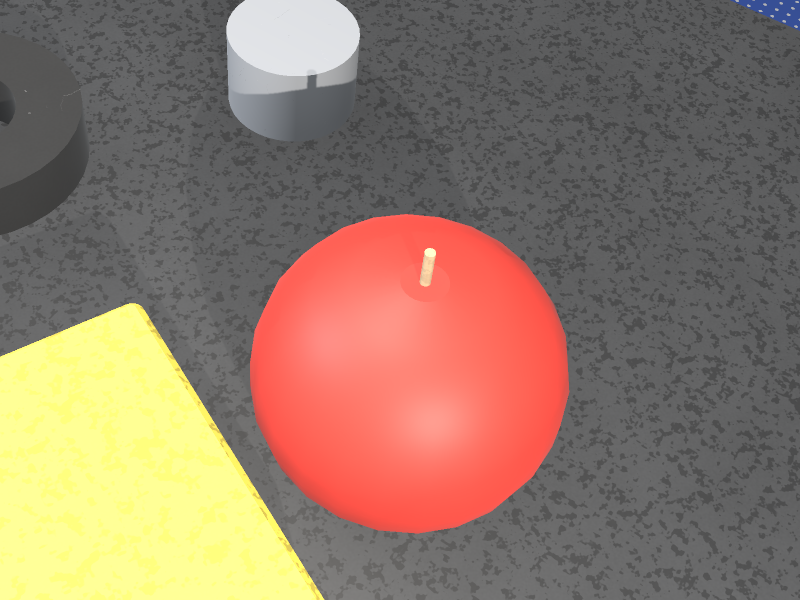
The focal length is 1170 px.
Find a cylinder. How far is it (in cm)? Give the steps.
Location: (292, 67)
Edges: (228, 70), (356, 70)
Apparent size = 356 - 228 = 128 px
True size: about 4.0 cm
Distance = focal length * true size / apparent size = 1170 * 4.0 / 128 = 36.6 cm
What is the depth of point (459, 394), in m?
0.251
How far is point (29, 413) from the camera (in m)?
0.275
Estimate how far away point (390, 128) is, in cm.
38.8
